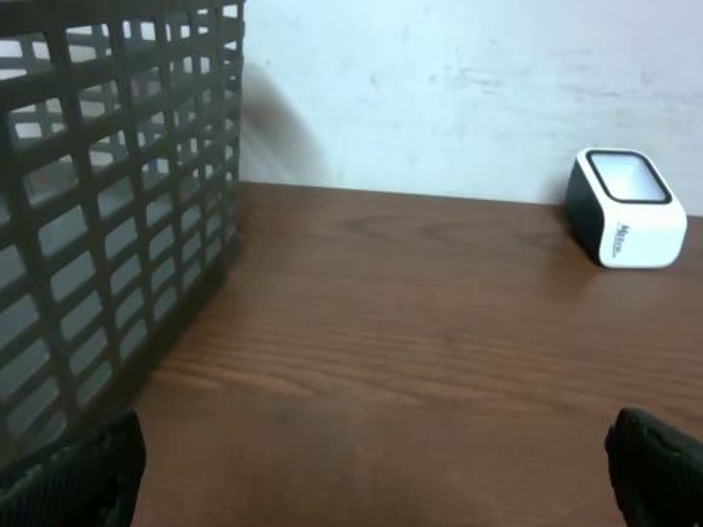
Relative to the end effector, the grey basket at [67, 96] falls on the left.
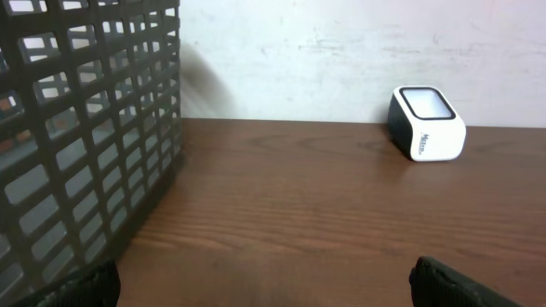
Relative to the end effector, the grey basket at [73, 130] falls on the left.
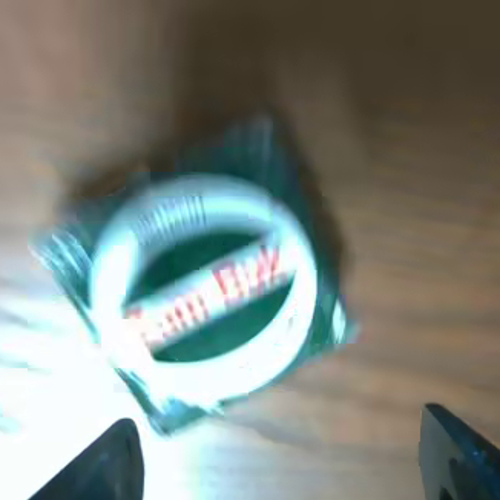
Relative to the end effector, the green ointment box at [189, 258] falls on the left.
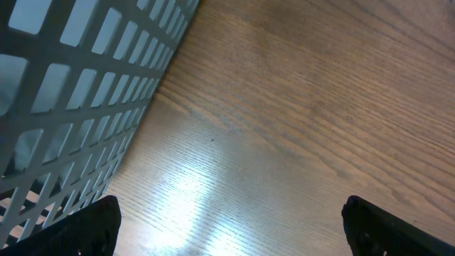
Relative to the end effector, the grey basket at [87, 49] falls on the left.
